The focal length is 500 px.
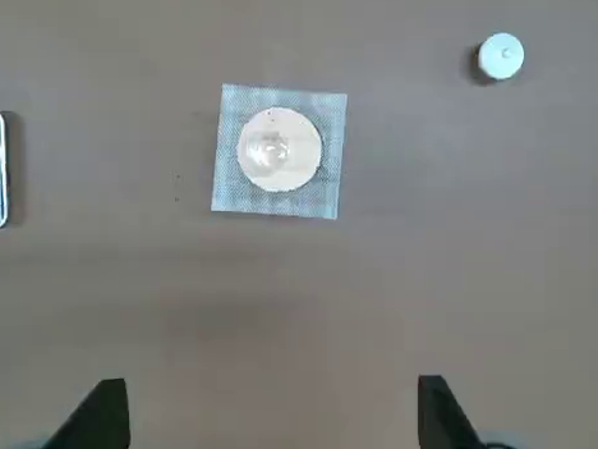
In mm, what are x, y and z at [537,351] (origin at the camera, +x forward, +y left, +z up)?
(631, -304, -161)

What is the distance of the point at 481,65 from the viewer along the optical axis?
1.866 feet

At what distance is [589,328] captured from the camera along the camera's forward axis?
0.63 metres

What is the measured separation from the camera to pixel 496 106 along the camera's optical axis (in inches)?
23.69

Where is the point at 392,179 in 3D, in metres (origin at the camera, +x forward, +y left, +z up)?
(0.615, -0.117, 0.056)

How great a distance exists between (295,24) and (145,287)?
380 mm

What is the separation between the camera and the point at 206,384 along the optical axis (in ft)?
2.13

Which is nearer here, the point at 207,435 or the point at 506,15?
the point at 506,15

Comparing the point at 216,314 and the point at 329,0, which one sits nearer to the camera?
the point at 329,0

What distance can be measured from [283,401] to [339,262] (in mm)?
194

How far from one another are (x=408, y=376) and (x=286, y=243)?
23.2 centimetres

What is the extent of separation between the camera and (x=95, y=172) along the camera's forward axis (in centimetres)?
62.4

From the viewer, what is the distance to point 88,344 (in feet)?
2.12

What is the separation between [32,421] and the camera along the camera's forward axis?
2.161 feet

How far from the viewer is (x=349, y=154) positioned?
2.012 ft

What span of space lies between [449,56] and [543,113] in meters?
0.14

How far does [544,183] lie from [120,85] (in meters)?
0.54

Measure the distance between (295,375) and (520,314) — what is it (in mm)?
297

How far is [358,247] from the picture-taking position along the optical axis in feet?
2.05

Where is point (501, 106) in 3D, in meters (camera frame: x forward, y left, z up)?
(0.602, -0.250, 0.146)

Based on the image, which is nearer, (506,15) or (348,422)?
(506,15)
